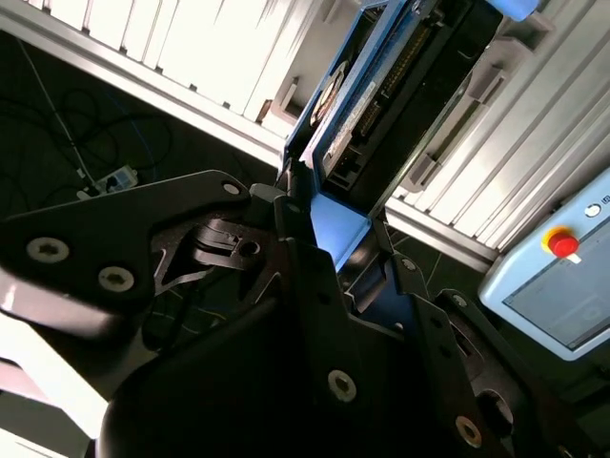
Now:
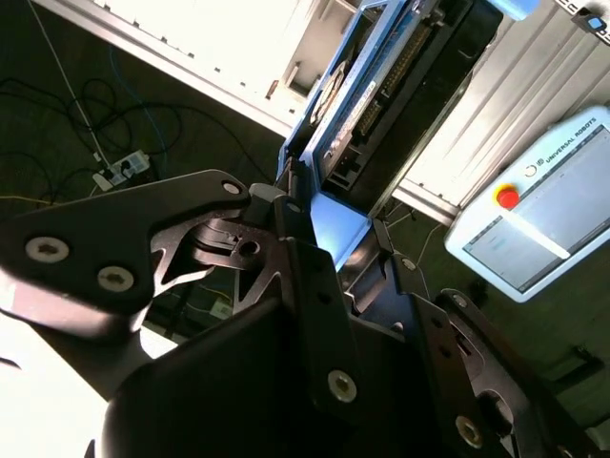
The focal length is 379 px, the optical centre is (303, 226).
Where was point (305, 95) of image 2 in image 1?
hidden
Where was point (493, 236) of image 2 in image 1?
[540, 286]
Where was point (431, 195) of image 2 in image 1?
[463, 236]
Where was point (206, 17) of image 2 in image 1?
[176, 22]
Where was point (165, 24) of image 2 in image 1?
[123, 31]
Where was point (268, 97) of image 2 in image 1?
[259, 121]
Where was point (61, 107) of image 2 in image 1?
[40, 120]
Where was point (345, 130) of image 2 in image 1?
moved
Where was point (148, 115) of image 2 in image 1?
[134, 128]
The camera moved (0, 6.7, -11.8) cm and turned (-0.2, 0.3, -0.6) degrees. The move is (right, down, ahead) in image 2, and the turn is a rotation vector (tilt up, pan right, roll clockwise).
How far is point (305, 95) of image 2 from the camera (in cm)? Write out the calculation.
In image 1: hidden, so can't triangulate
Estimated depth ≈ 50.7 cm
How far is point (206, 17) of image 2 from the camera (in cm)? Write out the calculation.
In image 1: (176, 22)
Lens distortion: small
With the camera's turn undone = (176, 22) rotated by (0.2, -0.3, 0.6) degrees = (176, 19)
Shift in x = 176 − 206 = -30 px
Pixels from centre = 176 − 303 = -127 px
Depth = (focal length × move right − pixels from centre × move ahead) / shift = (379 × 0 − (-127) × (-11.8)) / (-30) = (0 − 1498.6) / (-30) = -1498.6 / (-30) = 50.0 cm
